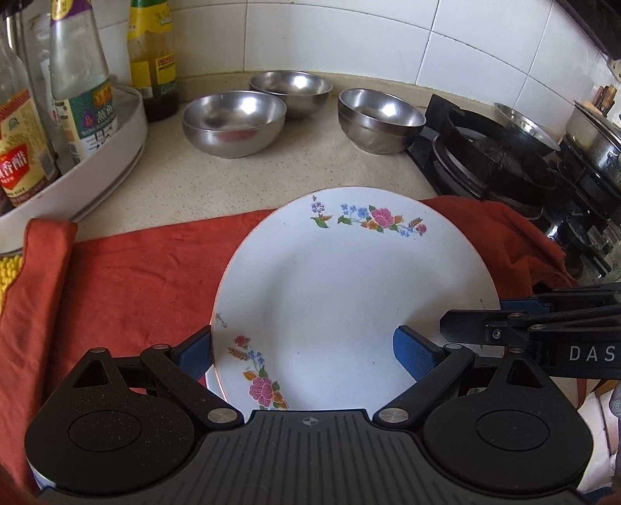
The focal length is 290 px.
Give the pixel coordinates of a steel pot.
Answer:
[590, 128]

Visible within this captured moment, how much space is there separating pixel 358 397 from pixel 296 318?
0.177ft

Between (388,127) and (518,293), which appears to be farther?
(388,127)

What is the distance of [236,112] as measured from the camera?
0.310m

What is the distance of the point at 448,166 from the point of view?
34.1 cm

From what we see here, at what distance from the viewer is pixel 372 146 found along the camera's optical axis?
12.77 inches

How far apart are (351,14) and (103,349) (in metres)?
0.529

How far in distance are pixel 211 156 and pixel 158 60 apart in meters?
0.175

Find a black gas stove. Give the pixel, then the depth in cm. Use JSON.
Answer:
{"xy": [485, 155], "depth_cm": 27.9}

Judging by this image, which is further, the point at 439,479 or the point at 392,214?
the point at 392,214

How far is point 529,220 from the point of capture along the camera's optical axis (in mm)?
309

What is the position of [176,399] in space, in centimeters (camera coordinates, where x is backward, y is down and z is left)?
(-6.5, 3.7, 3.5)

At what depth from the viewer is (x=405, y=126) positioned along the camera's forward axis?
29.0 centimetres

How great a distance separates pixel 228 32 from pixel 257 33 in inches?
1.84

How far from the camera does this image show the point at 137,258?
21.1 centimetres

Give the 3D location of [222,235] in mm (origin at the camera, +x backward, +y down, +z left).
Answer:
(-234, -22, 72)

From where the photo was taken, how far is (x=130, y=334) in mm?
173

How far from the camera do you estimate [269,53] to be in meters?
0.382

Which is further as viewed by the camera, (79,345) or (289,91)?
(289,91)
